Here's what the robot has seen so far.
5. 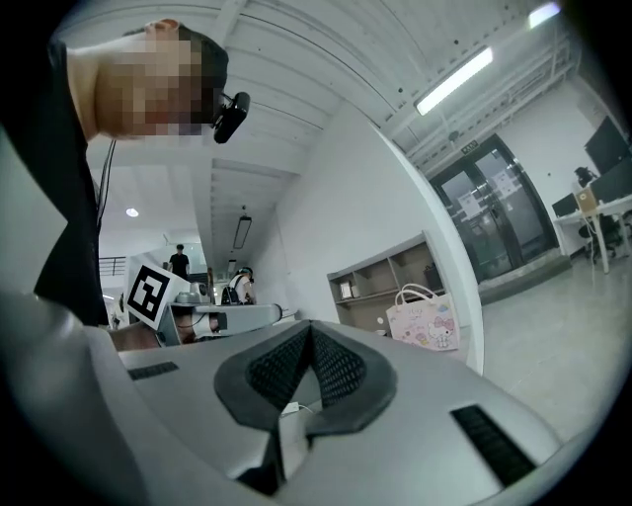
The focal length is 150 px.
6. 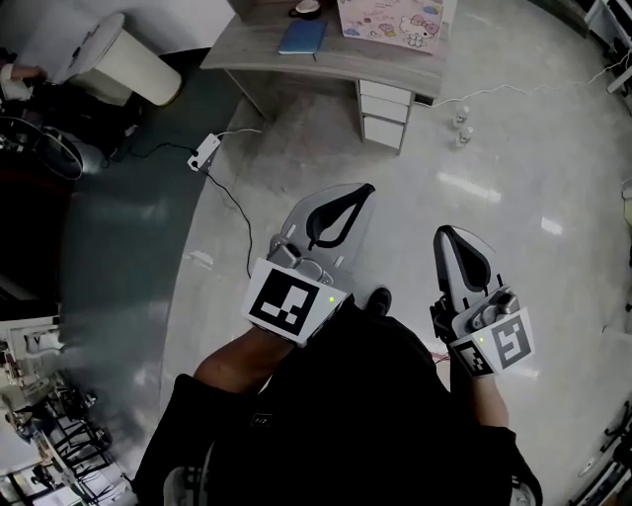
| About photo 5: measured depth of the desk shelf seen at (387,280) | 1.0 m |
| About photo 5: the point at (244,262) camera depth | 4.4 m |
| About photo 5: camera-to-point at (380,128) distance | 1.6 m |
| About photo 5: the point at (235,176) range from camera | 1.8 m |
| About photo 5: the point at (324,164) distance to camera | 1.5 m |
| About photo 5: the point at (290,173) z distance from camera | 2.1 m |
